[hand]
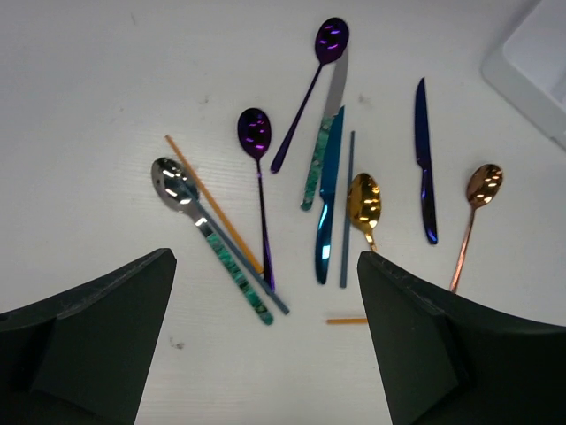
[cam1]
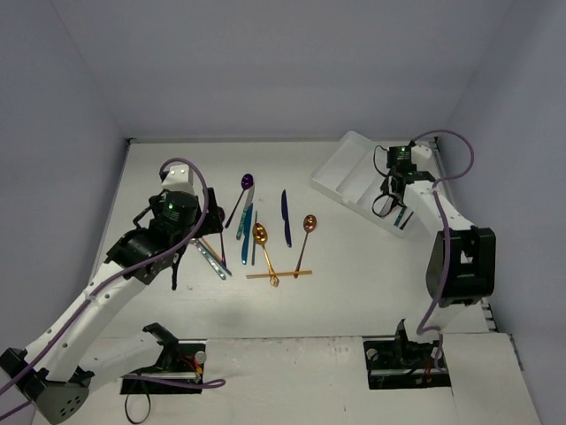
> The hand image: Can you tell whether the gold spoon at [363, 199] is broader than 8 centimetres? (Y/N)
N
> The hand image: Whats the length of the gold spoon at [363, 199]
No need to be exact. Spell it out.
seven centimetres
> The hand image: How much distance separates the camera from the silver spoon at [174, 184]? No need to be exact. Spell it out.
thirty-six centimetres
